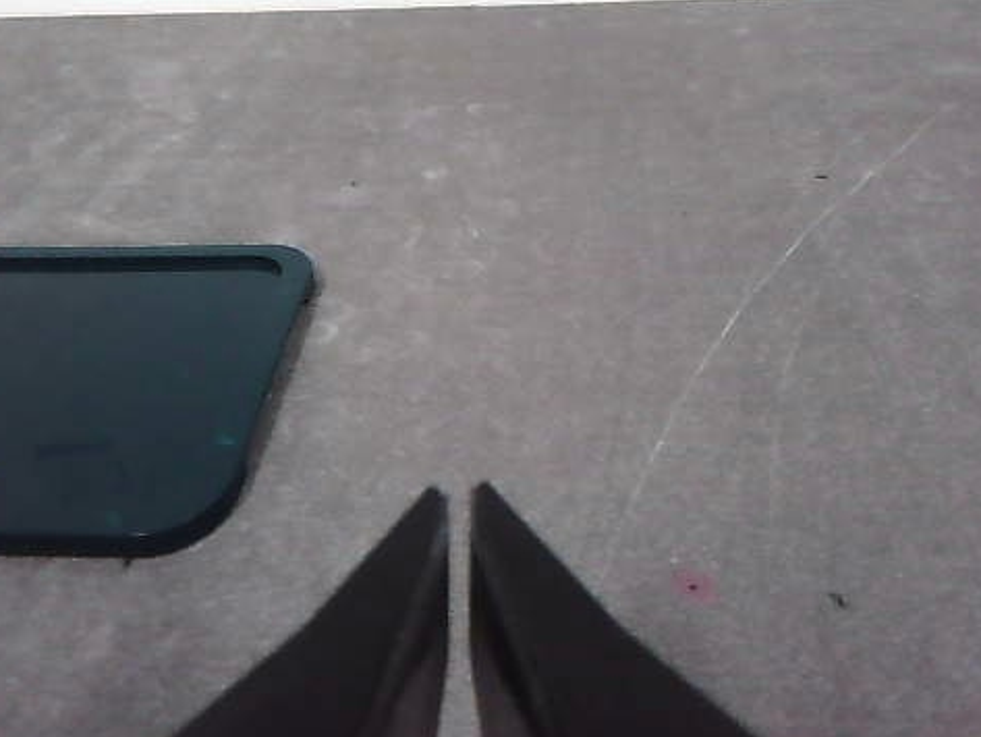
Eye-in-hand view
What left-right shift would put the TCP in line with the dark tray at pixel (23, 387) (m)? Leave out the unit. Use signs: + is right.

-0.152

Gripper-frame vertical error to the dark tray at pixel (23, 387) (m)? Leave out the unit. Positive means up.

-0.079

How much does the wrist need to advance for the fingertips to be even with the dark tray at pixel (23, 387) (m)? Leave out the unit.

0.193

